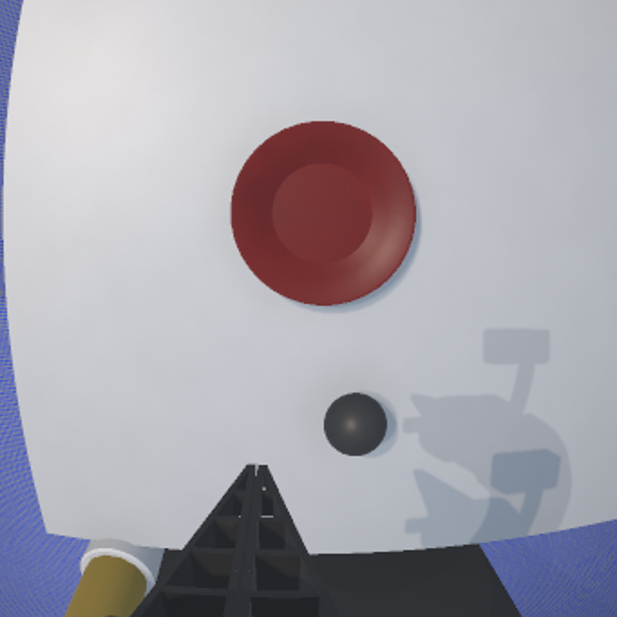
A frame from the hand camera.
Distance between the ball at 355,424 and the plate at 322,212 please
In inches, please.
6.9 inches

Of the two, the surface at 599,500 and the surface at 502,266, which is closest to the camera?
the surface at 502,266

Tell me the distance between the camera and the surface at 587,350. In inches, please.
16.8 inches

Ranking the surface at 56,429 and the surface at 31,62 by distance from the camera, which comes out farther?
the surface at 56,429

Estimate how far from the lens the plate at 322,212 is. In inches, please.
14.6 inches

